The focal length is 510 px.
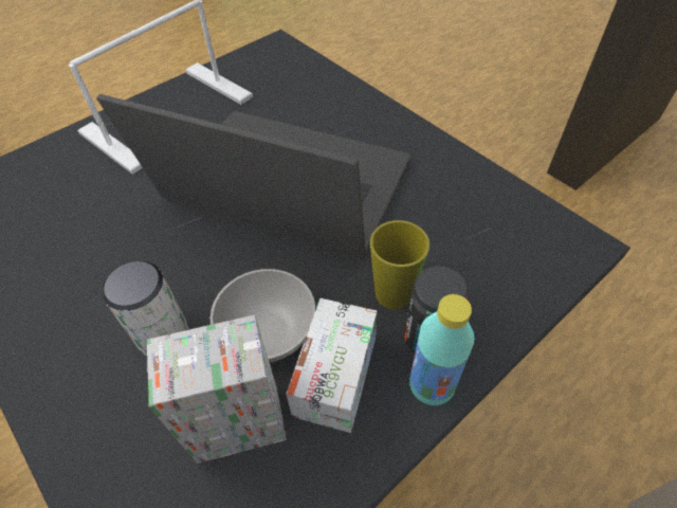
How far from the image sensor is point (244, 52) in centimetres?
106.2

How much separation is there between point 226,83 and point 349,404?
0.70m

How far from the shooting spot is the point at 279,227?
28.82 inches

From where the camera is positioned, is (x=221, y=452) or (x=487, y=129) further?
(x=487, y=129)

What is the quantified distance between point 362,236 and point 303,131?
0.990 feet

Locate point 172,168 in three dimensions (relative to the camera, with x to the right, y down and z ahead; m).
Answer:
(-0.228, -0.117, 0.702)

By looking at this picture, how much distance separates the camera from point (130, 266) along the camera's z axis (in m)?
0.57

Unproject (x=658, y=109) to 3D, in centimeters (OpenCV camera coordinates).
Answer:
(110.4, -49.8, 176.1)

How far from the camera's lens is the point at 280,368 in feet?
2.06

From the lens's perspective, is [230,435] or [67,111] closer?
[230,435]

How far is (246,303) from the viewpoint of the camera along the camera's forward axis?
0.67 meters

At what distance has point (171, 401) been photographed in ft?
1.41

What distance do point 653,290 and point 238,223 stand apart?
122.6 cm

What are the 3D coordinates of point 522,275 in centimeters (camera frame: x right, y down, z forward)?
(25.3, 3.0, 70.3)

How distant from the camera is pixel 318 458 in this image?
560 millimetres

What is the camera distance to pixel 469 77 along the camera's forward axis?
205.9 cm

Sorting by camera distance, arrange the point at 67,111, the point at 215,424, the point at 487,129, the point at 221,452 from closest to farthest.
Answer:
the point at 215,424 → the point at 221,452 → the point at 487,129 → the point at 67,111

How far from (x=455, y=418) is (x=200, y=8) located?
762mm

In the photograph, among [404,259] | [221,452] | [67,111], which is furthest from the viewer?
[67,111]

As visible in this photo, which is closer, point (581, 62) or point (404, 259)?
point (404, 259)

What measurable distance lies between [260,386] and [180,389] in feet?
0.22

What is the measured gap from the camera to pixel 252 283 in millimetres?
664

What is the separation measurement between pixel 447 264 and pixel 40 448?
0.55 meters
